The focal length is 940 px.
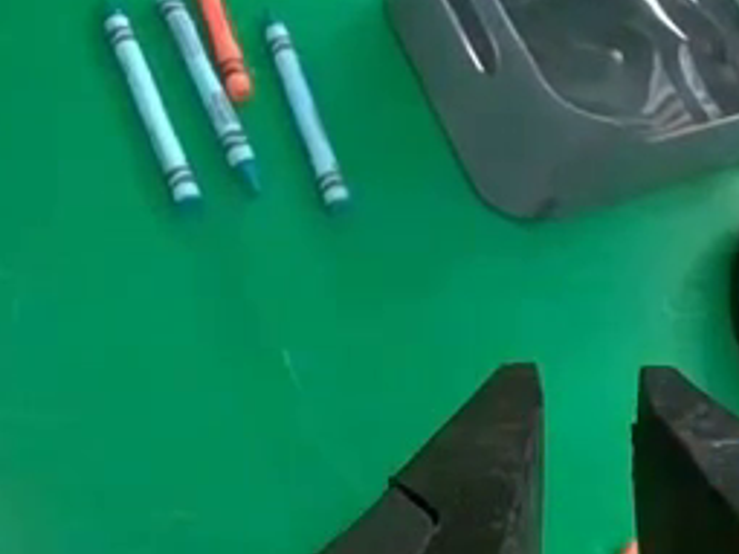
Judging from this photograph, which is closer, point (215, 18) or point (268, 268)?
point (268, 268)

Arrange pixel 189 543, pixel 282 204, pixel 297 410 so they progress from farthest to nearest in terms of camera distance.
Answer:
pixel 282 204
pixel 297 410
pixel 189 543

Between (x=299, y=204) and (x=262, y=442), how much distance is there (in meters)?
0.087

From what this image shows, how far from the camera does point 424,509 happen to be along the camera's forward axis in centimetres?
7.2

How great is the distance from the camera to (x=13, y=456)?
0.951ft

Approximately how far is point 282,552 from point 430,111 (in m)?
0.176

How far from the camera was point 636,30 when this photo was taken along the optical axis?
41.4cm

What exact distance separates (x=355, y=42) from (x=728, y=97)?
0.171 meters

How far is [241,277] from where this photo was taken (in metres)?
0.328

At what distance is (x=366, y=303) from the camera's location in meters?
0.333

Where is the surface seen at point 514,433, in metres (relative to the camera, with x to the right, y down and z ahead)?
(0.013, 0.014, 0.085)

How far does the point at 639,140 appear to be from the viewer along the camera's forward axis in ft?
1.016

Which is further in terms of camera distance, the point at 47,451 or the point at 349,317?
the point at 349,317

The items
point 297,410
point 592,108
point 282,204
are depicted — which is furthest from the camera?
point 592,108

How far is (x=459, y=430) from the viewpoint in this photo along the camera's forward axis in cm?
8.7

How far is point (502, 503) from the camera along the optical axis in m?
0.072

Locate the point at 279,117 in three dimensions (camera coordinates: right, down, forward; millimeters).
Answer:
(-32, -59, 358)

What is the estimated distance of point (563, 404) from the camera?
13.03 inches

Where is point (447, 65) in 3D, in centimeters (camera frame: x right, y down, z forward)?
(3.0, -7.8, 34.7)

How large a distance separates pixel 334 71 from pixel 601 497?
189 mm

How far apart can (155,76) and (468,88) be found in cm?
11.3

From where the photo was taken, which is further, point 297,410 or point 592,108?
point 592,108

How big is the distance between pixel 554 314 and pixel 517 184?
0.166ft
